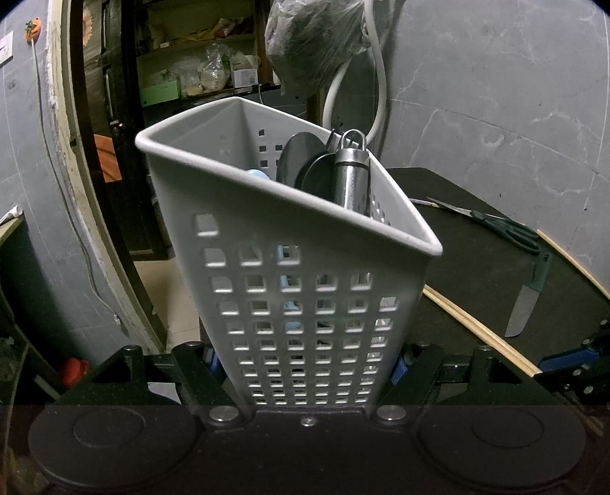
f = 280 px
The front-to-back separation from the spot at (x=174, y=201) back to the spot at (x=347, y=340) is 3.0 centimeters.
Between the spot at (x=321, y=90) and the spot at (x=181, y=180), the nearer to the camera turns out to be the spot at (x=181, y=180).
The spot at (x=146, y=108) sits 141.2 centimeters from the camera.
In this image, the depth of the spot at (x=226, y=85) is roughly 157.5 centimeters.
Measured from the camera, the spot at (x=177, y=284) is 139.4 centimeters away.
